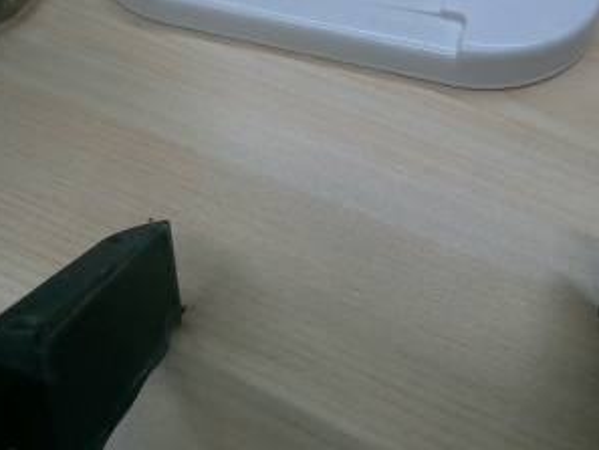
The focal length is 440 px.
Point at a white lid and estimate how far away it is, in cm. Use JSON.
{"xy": [476, 27], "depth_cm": 12.0}
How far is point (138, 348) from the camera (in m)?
0.07
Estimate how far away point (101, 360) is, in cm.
6.1
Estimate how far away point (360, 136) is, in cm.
11.9
